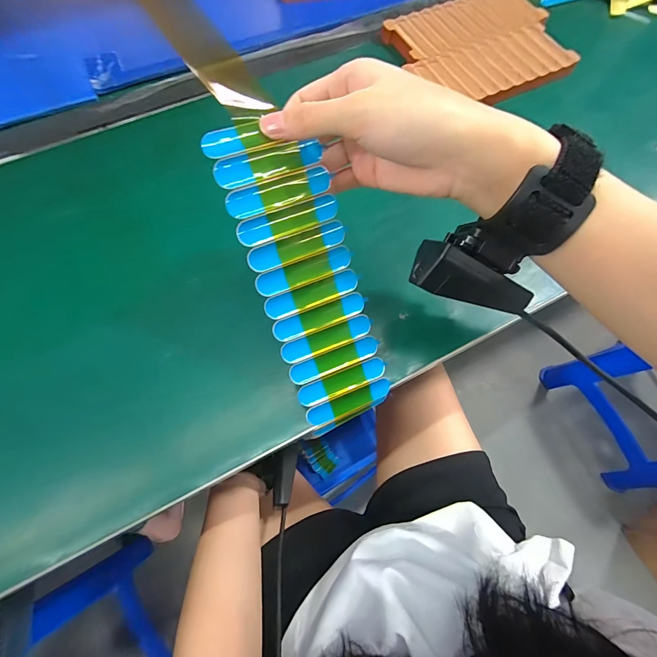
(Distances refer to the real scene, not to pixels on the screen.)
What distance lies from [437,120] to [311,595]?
0.42 metres

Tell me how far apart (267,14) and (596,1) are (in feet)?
1.33

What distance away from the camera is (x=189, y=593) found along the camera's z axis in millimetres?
275

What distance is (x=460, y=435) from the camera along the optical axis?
43.3 centimetres

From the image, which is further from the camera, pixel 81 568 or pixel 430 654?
pixel 81 568

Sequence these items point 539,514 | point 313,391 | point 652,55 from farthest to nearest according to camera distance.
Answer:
point 539,514, point 652,55, point 313,391

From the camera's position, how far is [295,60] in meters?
0.37

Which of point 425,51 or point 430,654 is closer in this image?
point 430,654

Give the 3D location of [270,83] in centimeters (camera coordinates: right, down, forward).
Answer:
(-6.1, -25.9, 35.7)

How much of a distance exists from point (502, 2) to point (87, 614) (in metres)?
1.50

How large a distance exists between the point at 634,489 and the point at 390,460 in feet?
2.68

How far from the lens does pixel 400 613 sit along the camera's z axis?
0.906 feet

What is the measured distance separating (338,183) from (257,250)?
7.3 centimetres

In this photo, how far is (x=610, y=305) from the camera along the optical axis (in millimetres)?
184

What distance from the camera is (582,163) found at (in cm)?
15.6

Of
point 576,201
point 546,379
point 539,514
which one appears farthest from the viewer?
point 546,379

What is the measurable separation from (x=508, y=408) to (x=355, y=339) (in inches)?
35.29

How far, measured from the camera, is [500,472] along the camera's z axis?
3.026ft

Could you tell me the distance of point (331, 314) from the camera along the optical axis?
22.2 centimetres

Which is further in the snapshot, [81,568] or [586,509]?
[586,509]

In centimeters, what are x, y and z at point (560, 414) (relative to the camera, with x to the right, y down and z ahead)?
(67.4, 25.1, 98.3)

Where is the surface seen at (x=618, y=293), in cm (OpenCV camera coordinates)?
(15.2, -1.8, 17.7)

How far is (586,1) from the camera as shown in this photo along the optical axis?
1.375 ft
